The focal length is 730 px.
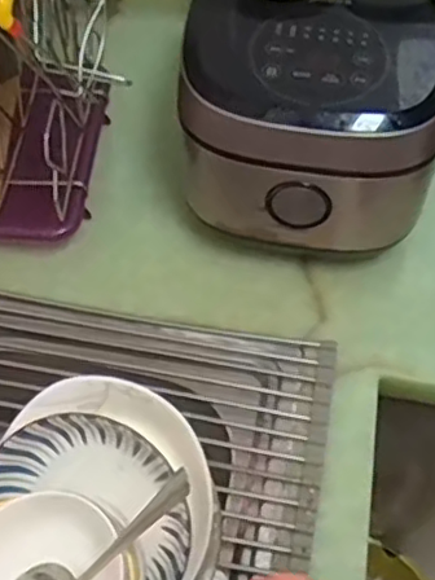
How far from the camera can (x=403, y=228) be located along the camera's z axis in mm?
719

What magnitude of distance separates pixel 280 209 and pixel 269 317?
0.121 m

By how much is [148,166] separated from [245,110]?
284 mm

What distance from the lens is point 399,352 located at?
28.73 inches

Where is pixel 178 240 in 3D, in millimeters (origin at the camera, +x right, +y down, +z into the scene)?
(-42, -54, 797)

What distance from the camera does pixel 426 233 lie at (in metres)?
0.824

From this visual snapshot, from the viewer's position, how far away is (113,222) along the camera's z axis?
0.816m

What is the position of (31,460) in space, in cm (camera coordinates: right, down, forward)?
(-14.2, 13.1, 56.9)

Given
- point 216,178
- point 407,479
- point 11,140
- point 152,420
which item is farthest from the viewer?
point 407,479

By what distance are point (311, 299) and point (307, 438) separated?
0.542ft

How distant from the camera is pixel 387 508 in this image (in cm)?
123.7

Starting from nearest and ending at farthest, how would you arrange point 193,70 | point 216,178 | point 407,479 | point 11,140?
point 193,70 < point 216,178 < point 11,140 < point 407,479

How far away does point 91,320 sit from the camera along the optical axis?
739 millimetres

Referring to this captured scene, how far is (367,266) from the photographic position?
791mm

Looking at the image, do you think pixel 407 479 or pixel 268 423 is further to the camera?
pixel 407 479

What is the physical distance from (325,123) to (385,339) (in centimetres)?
24.9

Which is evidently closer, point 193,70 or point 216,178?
point 193,70

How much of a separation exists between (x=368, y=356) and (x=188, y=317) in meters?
0.187

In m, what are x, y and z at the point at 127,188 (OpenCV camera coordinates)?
(-0.102, -0.116, 0.845)

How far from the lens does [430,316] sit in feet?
2.463

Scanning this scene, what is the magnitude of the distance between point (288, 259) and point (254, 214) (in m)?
0.086

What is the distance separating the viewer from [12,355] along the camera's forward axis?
0.714 metres

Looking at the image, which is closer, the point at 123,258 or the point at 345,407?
the point at 345,407
